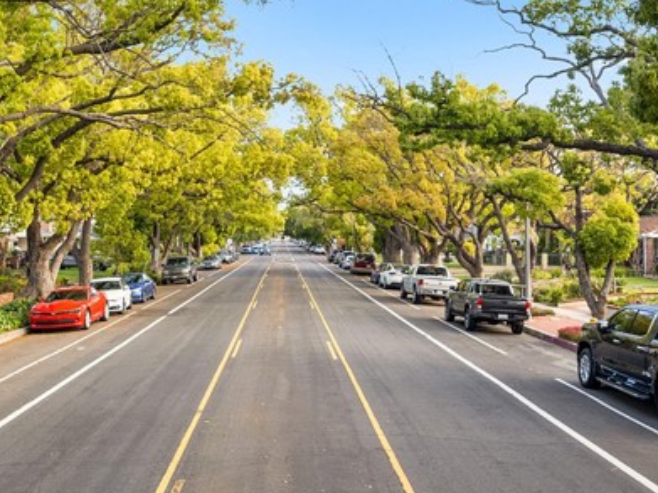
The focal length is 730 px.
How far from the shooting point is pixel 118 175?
28537 mm

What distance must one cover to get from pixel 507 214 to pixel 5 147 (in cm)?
2634

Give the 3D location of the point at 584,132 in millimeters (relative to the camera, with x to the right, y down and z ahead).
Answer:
(6046, -2719, 17779)

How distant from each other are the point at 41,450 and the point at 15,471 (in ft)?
3.05

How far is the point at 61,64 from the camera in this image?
1662 cm

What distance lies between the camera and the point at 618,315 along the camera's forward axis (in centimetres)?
1388

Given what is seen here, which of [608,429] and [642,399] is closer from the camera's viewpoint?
[608,429]

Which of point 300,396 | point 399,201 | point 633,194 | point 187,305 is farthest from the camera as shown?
point 399,201

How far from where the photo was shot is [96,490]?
7569mm

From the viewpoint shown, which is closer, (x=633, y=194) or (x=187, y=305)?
(x=633, y=194)

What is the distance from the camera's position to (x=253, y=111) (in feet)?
131

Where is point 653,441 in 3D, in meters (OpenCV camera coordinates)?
(4.46, 2.69, 10.42)

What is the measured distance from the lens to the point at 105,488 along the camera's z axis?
7.62m

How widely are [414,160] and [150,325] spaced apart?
1890 cm

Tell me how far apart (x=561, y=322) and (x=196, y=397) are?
17.2 metres

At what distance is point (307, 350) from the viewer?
59.2ft

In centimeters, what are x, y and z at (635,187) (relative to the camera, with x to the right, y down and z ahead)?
(1081, -209, 2667)

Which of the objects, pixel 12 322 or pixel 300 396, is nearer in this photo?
pixel 300 396

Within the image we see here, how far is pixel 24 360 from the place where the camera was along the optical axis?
1683cm

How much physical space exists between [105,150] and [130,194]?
2.92 meters

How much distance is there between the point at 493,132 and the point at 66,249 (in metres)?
21.9

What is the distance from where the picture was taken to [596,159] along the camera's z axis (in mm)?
26670

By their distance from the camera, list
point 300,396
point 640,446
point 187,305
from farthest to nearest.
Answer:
point 187,305 → point 300,396 → point 640,446
